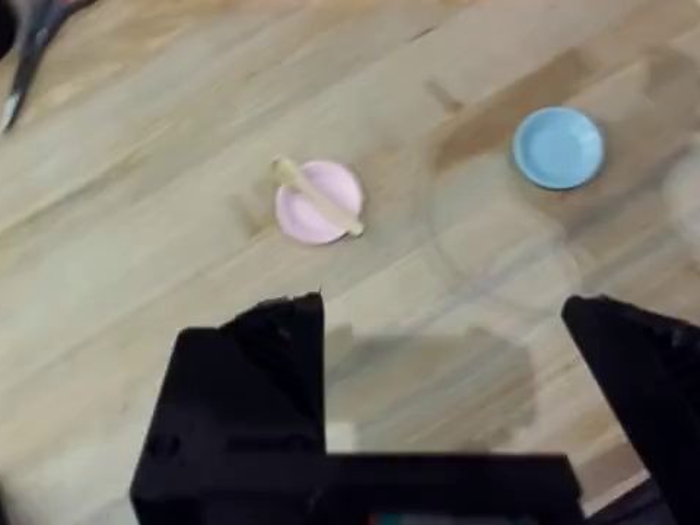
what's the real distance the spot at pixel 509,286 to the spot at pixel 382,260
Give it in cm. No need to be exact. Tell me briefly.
Approximately 12 centimetres.
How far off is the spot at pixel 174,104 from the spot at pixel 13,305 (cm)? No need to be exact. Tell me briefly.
Around 25 centimetres, point to point.
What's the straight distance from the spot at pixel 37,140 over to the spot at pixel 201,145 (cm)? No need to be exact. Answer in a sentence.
My estimate is 17 centimetres.
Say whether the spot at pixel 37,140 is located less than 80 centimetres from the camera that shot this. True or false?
true
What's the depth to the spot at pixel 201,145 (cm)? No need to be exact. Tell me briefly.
About 52 centimetres.
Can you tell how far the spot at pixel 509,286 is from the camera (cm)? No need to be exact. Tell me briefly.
49 centimetres, roughly.
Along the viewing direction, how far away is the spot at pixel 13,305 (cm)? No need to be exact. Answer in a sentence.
The spot at pixel 13,305 sits about 49 centimetres away.
